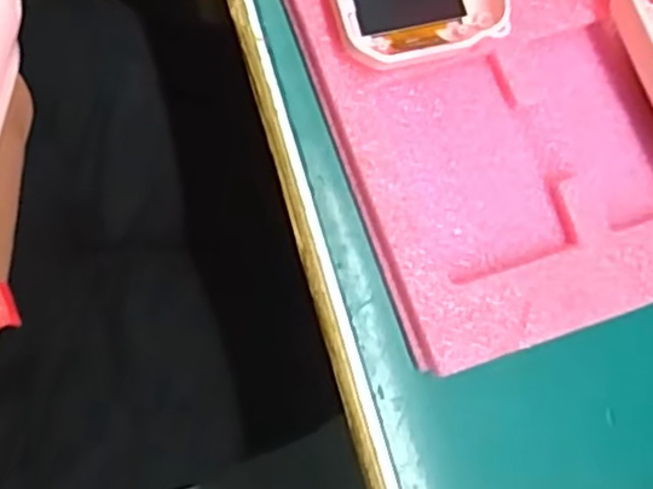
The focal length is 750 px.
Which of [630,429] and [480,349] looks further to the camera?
[630,429]

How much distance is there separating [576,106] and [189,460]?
336 mm

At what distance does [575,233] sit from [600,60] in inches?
2.43

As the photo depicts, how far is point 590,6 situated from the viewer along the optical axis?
25.2 centimetres

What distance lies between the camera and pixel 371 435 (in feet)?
0.80

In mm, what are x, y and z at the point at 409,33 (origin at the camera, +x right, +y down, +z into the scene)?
(25, -66, 233)

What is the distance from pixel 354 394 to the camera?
245mm

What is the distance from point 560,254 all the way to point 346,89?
0.268 feet

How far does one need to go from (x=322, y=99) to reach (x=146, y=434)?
0.837ft

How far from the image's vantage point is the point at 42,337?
37.9cm

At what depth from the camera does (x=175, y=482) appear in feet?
1.61

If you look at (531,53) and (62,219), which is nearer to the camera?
(531,53)

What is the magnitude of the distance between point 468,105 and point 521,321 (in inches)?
2.74

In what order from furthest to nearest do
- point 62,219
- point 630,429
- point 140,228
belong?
point 140,228 > point 62,219 > point 630,429

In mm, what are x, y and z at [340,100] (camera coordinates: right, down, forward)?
(4, -46, 235)

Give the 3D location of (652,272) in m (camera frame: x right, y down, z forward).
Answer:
(0.097, 0.007, 0.248)

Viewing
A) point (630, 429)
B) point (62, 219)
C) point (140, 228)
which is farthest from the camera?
point (140, 228)

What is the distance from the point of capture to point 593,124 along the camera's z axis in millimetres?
258

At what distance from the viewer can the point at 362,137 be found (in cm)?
23.4

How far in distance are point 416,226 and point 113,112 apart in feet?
0.80

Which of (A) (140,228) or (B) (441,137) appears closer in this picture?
(B) (441,137)

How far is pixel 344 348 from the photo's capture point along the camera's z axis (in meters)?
0.25

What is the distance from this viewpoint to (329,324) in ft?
0.81
